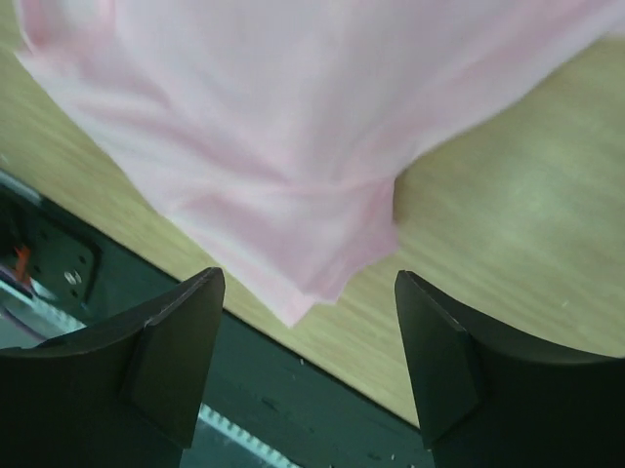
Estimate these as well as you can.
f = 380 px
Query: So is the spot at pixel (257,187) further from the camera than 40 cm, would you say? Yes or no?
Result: no
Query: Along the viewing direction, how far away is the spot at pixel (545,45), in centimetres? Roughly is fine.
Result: about 19 cm
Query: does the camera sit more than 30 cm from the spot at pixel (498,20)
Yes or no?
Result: no
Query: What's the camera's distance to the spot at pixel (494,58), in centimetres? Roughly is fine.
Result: about 20 cm
